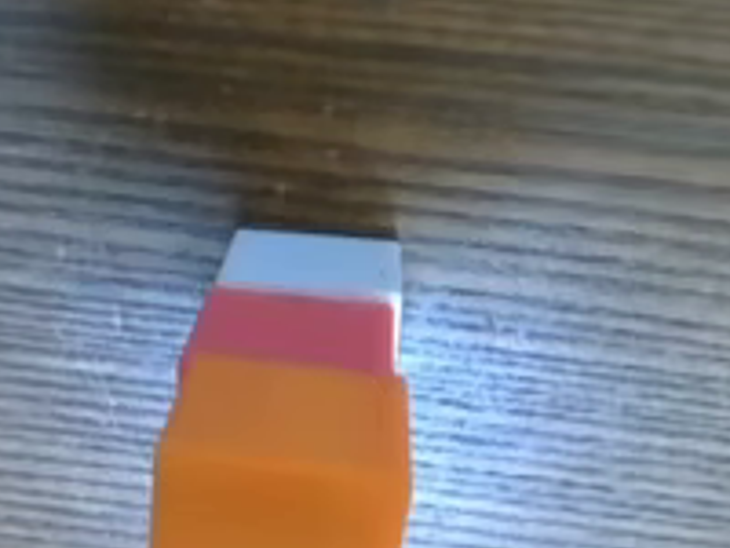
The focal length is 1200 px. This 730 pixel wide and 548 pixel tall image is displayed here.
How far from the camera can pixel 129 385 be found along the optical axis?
0.645ft

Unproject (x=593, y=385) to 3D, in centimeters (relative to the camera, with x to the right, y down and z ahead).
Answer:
(3.7, 1.9, 19.7)

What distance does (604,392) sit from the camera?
0.197 metres

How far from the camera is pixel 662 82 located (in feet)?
0.603

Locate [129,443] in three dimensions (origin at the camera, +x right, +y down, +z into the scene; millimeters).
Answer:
(-40, 29, 200)

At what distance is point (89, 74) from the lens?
0.600 ft

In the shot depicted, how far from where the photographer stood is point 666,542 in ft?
0.671

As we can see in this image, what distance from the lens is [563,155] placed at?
0.612ft

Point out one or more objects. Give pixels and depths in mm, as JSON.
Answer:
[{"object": "orange cube", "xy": [286, 487], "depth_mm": 126}, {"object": "white cube", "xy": [312, 268], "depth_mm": 174}]

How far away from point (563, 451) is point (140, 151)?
0.277 ft

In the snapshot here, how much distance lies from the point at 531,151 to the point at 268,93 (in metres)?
0.041

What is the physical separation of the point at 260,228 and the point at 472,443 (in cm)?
5.0

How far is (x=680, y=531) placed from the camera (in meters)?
0.204

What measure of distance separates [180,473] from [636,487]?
10.0 cm

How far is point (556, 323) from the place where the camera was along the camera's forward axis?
0.636 ft
